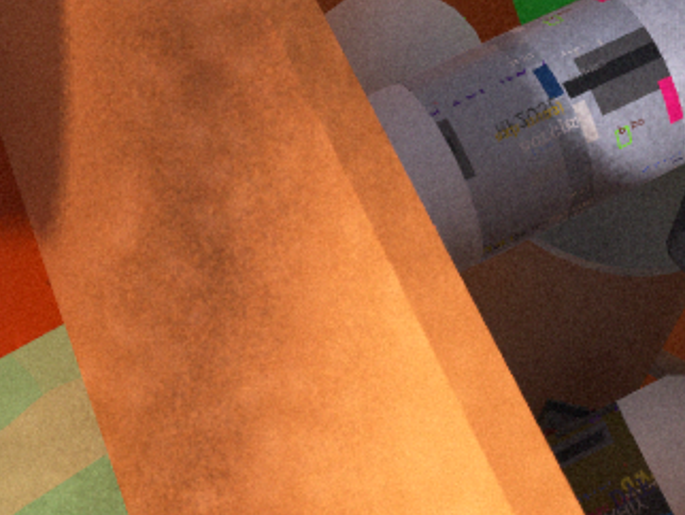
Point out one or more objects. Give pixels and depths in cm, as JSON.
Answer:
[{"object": "bottle", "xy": [590, 101], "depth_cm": 41.3}]

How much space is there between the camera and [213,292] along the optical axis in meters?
0.39

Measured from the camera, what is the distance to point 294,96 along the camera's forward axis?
319 mm

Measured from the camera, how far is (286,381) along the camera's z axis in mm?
348

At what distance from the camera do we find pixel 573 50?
0.42m
